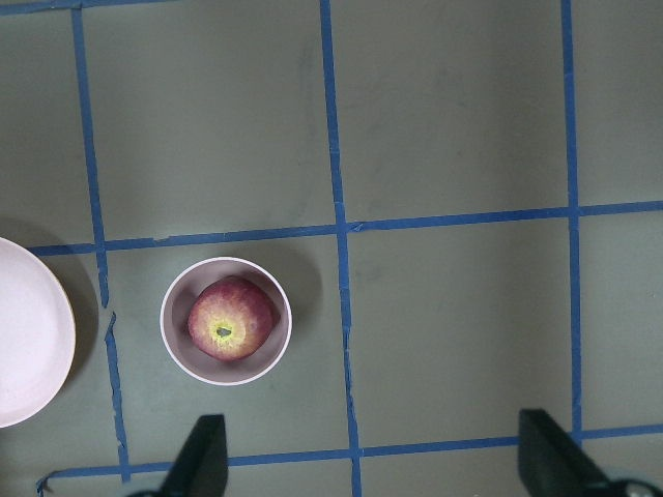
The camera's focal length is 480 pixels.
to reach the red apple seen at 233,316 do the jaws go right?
No
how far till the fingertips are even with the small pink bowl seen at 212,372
29.6 centimetres
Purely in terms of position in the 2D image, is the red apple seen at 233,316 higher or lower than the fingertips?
Higher
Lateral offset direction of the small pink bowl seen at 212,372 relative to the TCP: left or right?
Left
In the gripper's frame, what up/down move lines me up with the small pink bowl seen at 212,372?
Down by 9.2 centimetres
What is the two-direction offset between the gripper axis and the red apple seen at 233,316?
Left by 10.8 centimetres, then down by 3.4 centimetres
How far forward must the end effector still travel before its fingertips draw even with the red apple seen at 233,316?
28.5 centimetres
